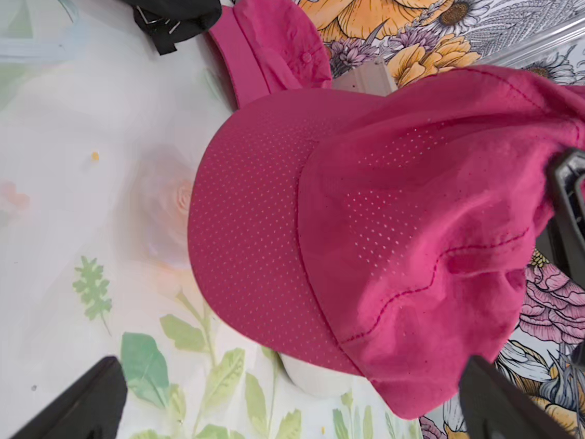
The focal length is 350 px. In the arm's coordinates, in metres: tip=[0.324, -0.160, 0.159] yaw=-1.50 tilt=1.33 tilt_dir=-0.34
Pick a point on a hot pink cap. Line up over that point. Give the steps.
Hot pink cap: pixel (371, 211)
Where the gripper would land: (6, 407)
Gap right in the picture: about 0.045 m
Gap up in the picture: about 0.068 m
Picture right, in the arm's axes = (cos(yaw), sin(yaw)) = (cos(-1.50), sin(-1.50)) = (0.071, -0.997)
Picture up, in the arm's axes = (-sin(yaw), cos(yaw)) = (0.997, 0.071)
Move = gap right * picture right + gap up * picture up = 0.045 * (0.071, -0.997) + 0.068 * (0.997, 0.071) = (0.071, -0.040) m
Target = tip + move = (0.324, -0.160) + (0.071, -0.040) = (0.395, -0.200) m
Length of the move = sqrt(0.071^2 + (-0.040)^2) = 0.081 m
Lined up before moving (within 0.02 m)? 0.081 >= 0.02, so no
